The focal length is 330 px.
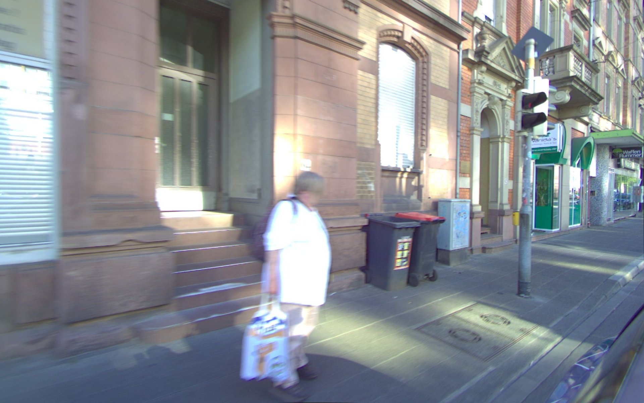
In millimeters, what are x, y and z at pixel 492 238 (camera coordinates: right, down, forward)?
(4386, 993, 8356)

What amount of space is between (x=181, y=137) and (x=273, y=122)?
1.97m

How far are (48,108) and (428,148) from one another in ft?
19.5

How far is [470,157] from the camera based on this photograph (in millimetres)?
7777

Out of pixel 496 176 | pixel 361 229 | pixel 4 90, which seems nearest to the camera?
pixel 4 90

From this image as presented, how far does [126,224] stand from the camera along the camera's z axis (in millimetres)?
3077

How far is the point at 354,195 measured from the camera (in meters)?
5.39

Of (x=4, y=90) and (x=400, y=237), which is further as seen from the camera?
(x=400, y=237)

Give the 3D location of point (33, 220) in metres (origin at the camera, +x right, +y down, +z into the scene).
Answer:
(-2.53, 0.19, 2.96)

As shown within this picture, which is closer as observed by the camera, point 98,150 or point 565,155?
point 98,150

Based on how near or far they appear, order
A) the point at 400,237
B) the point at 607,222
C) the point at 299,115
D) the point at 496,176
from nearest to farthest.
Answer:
the point at 299,115 → the point at 400,237 → the point at 496,176 → the point at 607,222

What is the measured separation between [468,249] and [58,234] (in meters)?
7.30

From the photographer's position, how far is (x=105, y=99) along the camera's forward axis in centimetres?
302

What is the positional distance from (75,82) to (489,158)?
9245mm

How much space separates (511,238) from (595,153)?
9.97m

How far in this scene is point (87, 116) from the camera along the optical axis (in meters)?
2.91

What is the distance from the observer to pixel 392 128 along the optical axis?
6.37 m

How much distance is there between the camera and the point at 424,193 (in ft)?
21.8

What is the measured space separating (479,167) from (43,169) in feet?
26.2

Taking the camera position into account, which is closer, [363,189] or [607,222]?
[363,189]

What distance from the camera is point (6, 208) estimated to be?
2819 millimetres

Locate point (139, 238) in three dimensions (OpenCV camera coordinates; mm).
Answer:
(-1654, 362, 3088)

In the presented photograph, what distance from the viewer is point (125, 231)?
9.89 feet
